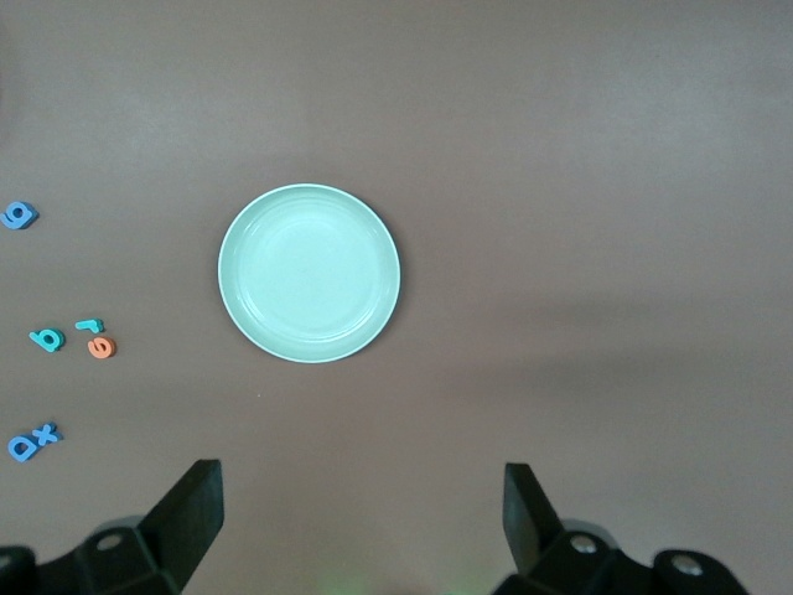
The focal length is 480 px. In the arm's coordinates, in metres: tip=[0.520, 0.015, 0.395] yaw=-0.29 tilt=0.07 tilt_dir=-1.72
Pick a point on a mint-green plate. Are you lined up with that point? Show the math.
Mint-green plate: pixel (310, 259)
Where the gripper would land: (383, 289)
Offset right in the image ~ -0.081 m
Offset up in the image ~ 0.034 m
Image right, in the arm's axes = (cos(yaw), sin(yaw)) = (cos(-0.29), sin(-0.29)) = (0.958, -0.286)
Image up, in the arm's axes = (-sin(yaw), cos(yaw)) = (0.286, 0.958)
Move = offset right * image right + offset up * image up = -0.081 * (0.958, -0.286) + 0.034 * (0.286, 0.958) = (-0.068, 0.056) m
Target = tip + move = (0.520, 0.015) + (-0.068, 0.056) = (0.452, 0.071) m
Distance to move = sqrt((-0.068)**2 + 0.056**2) = 0.088 m
Lined up (within 0.02 m)? 0.088 >= 0.02, so no
